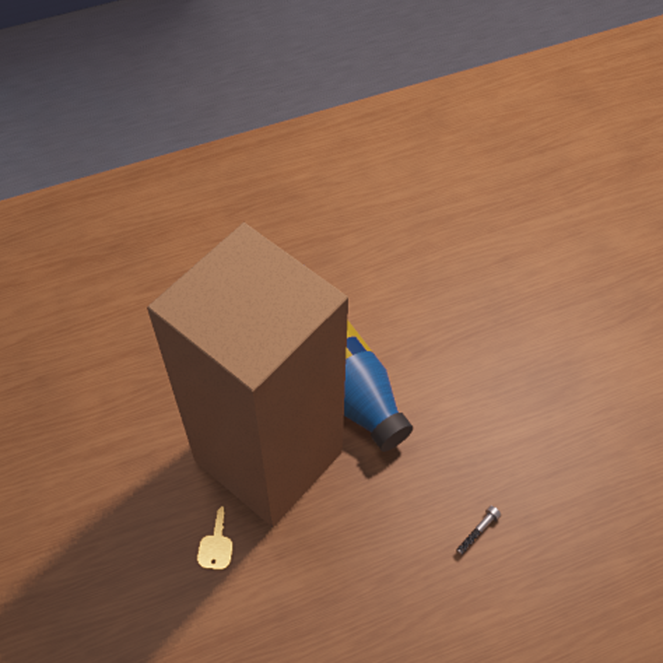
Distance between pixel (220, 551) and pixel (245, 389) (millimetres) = 217
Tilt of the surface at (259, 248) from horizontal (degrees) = 0
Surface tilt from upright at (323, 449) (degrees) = 0
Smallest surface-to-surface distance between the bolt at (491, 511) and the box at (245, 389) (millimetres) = 112
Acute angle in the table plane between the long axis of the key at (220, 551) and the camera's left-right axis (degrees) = 84
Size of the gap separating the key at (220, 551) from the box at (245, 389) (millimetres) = 12
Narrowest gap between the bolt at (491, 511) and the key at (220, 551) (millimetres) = 161
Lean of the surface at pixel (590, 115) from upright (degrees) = 90
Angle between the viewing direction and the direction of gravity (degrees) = 31
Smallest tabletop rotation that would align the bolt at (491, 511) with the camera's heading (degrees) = 43
